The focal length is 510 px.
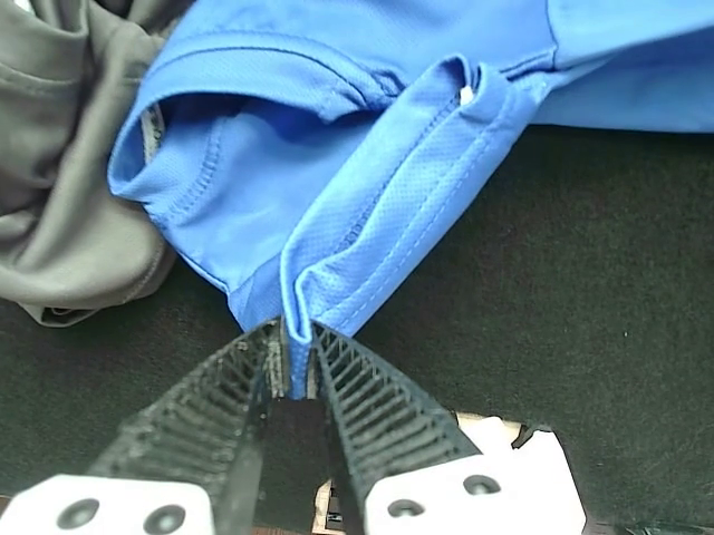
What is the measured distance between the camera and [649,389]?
273 mm

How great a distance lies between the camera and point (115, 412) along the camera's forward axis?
0.305 m

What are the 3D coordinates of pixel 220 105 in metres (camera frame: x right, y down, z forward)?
(-0.046, -0.058, 0.189)

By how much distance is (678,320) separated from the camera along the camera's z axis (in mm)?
264

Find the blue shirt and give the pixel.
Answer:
[368,180]

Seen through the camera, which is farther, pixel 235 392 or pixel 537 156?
pixel 537 156

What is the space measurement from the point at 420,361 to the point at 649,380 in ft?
0.399

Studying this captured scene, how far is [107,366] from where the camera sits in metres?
0.296

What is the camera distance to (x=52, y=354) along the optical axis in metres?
0.299

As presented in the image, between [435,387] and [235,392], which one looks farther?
[435,387]

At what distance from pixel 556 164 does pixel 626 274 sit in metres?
0.069

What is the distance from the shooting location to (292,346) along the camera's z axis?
12.6cm

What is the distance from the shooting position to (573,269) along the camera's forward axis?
26.5 centimetres

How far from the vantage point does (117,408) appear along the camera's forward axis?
0.997 feet

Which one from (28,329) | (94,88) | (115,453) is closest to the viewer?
(115,453)

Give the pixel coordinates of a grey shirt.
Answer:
(61, 167)

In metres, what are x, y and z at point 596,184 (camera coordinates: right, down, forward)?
(0.126, -0.038, 0.254)

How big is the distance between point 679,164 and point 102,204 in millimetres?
273

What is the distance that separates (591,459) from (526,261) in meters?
0.121
